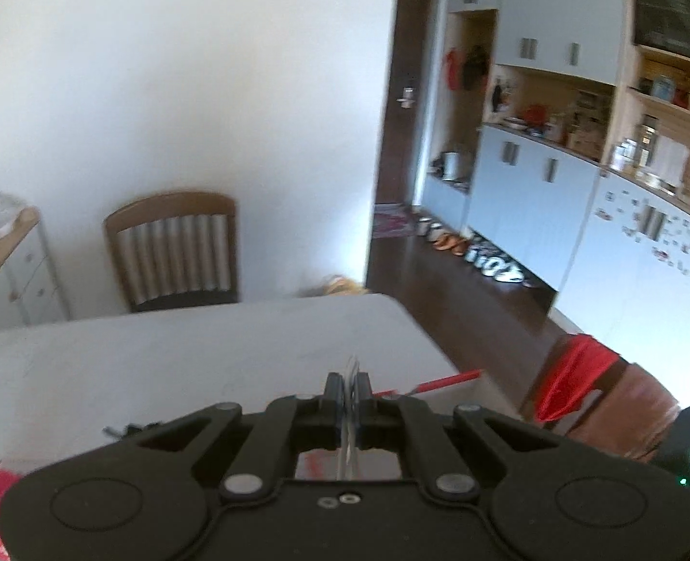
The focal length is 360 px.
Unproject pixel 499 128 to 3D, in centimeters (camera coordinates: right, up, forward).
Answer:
(106.1, 107.0, 218.1)

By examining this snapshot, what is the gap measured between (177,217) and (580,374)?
121.8 centimetres

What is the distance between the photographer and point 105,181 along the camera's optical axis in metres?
1.01

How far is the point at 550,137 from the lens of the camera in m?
2.04

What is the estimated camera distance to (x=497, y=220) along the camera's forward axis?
2.36 meters

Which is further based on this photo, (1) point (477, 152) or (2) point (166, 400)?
(1) point (477, 152)

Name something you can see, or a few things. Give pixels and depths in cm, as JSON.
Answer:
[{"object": "wooden chair", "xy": [175, 252], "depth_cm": 115.3}]

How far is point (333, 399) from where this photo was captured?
11.1 centimetres

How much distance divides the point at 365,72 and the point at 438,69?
1.94 meters

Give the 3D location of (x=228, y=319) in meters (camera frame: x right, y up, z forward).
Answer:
(-0.203, -0.067, 0.605)

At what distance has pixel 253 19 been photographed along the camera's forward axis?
0.92m

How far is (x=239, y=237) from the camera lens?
1303mm

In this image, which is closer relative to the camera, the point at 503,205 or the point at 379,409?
the point at 379,409

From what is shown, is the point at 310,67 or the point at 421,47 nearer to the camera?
the point at 310,67

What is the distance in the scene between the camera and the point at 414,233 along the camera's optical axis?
2913 mm

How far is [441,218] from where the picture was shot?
3.01 m

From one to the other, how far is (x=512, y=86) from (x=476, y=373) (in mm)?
2608

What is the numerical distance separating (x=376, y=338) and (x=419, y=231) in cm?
241.6
